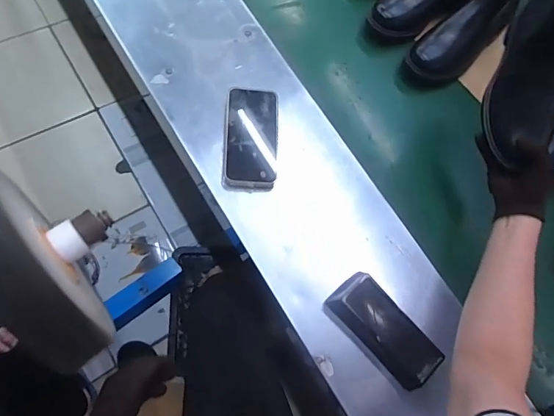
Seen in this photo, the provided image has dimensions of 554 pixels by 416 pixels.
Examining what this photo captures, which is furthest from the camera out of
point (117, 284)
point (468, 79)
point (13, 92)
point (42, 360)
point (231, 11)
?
point (13, 92)

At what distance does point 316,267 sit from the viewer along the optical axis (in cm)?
61.7

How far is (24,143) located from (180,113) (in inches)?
38.20

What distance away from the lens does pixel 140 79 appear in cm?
68.3

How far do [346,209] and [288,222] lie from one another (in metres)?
0.093

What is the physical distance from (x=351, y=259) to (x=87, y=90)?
1.251 meters

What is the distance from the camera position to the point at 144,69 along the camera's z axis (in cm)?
68.1

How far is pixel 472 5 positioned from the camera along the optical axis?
0.729 meters

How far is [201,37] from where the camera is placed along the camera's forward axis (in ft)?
2.352

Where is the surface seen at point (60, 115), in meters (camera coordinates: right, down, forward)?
(-0.733, -0.315, 1.422)

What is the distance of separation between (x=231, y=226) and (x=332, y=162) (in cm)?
18.9

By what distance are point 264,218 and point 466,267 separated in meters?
0.348

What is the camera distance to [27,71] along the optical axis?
4.803 ft

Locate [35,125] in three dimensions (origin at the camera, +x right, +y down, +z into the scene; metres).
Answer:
(-0.805, -0.276, 1.400)

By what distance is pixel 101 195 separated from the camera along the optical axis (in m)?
1.350

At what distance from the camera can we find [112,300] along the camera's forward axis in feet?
2.851

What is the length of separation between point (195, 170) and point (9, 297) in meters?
0.317

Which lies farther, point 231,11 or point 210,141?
point 231,11

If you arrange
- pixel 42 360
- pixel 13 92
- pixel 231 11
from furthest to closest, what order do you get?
pixel 13 92
pixel 231 11
pixel 42 360

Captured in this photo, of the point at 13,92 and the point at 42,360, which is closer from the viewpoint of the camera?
the point at 42,360

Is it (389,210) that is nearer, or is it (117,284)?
(389,210)

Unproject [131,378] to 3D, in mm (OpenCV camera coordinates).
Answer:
(-172, 202, 498)

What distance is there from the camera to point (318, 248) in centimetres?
62.6
